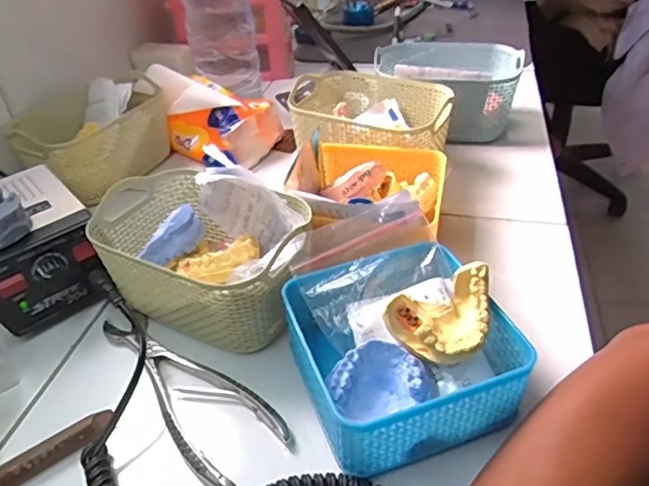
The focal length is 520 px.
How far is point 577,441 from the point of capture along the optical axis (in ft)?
0.91

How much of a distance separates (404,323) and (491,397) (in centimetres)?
6.8

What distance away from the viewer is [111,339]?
421 millimetres

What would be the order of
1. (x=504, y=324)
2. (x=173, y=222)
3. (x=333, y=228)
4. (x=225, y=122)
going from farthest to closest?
(x=225, y=122)
(x=173, y=222)
(x=333, y=228)
(x=504, y=324)

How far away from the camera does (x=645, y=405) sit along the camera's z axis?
0.927 feet

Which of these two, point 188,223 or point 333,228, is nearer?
point 333,228

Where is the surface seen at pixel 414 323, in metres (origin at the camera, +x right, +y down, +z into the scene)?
(0.058, 0.052, 0.340)

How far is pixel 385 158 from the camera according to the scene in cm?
52.7

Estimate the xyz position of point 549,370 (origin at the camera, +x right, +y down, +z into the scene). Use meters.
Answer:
(0.166, 0.095, 0.390)

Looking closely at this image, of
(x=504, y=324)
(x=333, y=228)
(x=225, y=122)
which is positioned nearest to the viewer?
(x=504, y=324)

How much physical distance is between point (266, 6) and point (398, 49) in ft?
0.74

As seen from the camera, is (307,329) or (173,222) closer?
(307,329)

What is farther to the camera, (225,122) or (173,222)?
(225,122)

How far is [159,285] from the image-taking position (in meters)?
0.38

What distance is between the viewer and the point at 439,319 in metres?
0.35

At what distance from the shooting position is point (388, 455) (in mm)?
315

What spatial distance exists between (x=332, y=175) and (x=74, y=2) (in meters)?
0.49

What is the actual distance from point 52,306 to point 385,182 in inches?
12.57

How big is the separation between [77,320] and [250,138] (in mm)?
290

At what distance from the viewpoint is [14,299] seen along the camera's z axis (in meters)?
0.41

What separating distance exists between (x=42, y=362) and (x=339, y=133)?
381mm

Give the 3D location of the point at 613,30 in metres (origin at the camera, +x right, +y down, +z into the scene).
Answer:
(0.800, -0.589, 1.492)

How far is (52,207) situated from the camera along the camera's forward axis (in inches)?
17.19
